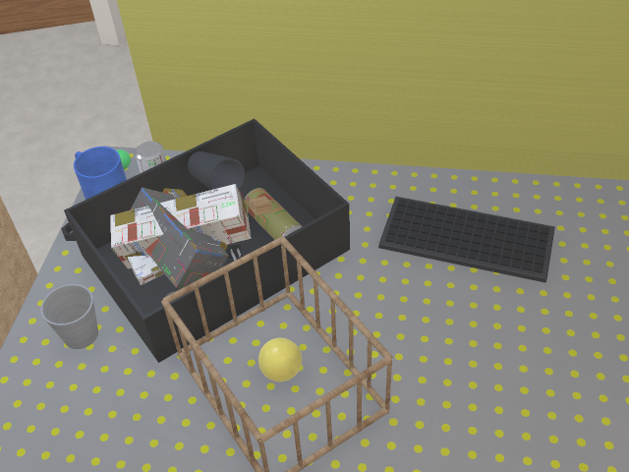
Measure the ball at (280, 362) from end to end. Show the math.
Actual span ≈ 6.5 cm
Edge pixels: (280, 338), (280, 381)
Span in pixels = 381 - 338 = 43 px
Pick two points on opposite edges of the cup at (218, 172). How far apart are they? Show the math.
Actual span ≈ 11.1 cm
Edge pixels: (188, 165), (244, 179)
Span in pixels = √((244 - 188)² + (179 - 165)²) = 58 px
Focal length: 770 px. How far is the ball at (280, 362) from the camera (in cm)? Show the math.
Depth = focal length × actual span / span in pixels = 770 × 6.5 / 43 = 116.4 cm
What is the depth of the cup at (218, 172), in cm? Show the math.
Depth = focal length × actual span / span in pixels = 770 × 11.1 / 58 = 147.4 cm
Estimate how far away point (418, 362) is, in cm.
124.6
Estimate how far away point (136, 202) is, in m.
1.342
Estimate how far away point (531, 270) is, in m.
1.345
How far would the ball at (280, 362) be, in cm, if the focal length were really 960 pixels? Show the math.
Depth = focal length × actual span / span in pixels = 960 × 6.5 / 43 = 145.1 cm
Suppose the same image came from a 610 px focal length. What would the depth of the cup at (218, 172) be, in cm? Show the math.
Depth = focal length × actual span / span in pixels = 610 × 11.1 / 58 = 116.7 cm
